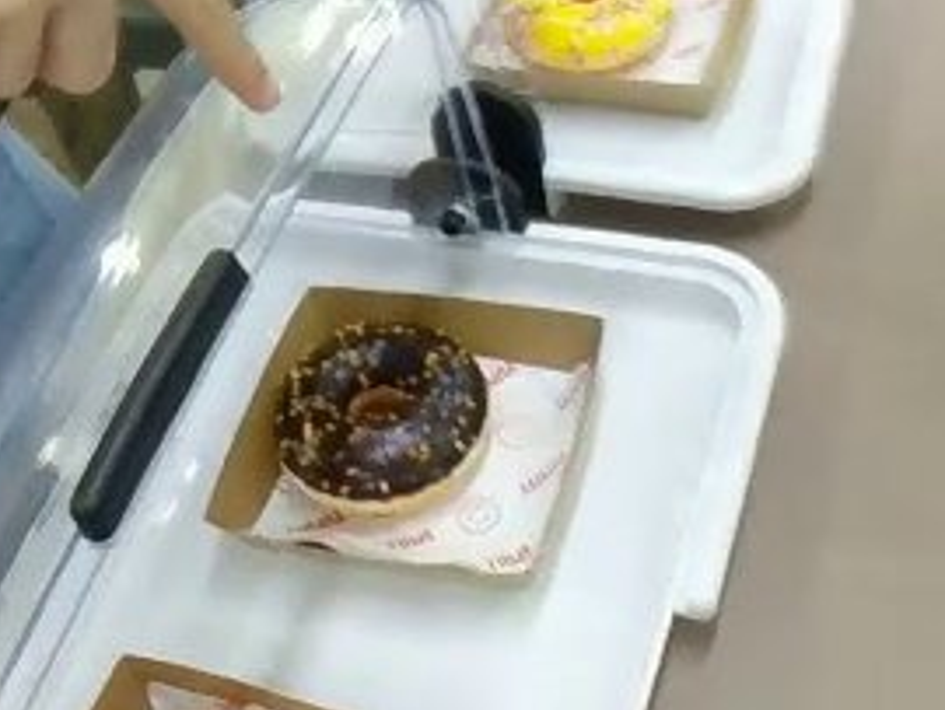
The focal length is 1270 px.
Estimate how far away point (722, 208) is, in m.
0.583
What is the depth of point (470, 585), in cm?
51.0
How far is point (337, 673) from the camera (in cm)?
49.6
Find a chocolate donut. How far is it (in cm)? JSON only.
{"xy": [383, 410], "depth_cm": 53.1}
